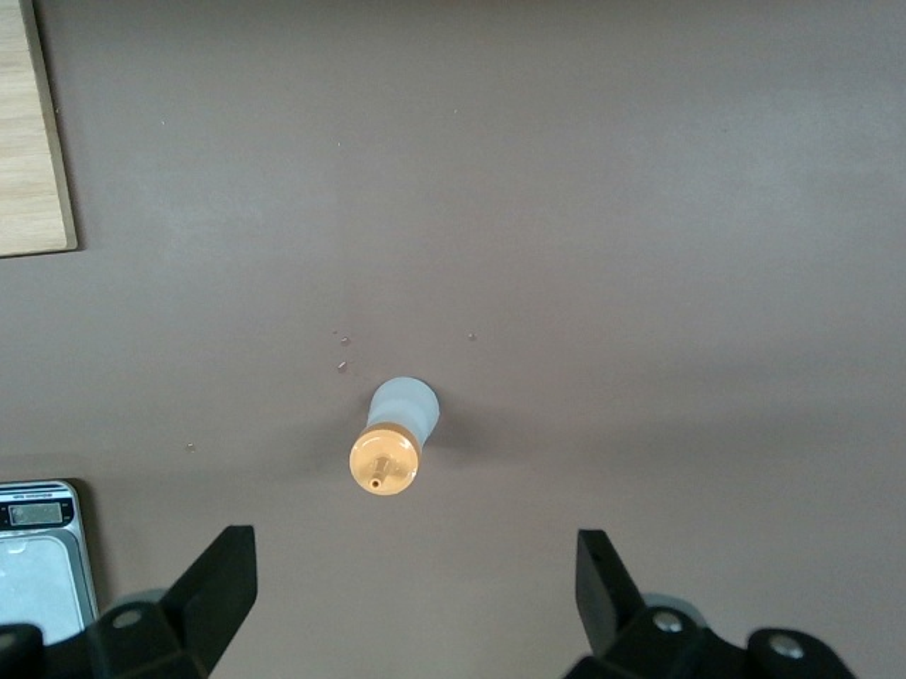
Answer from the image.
Taken left-right from the claw, the bottle is located thirty-one millimetres left.
Depth-wise, along the approach, the bottle lies in front of the fingers by three hundred five millimetres.
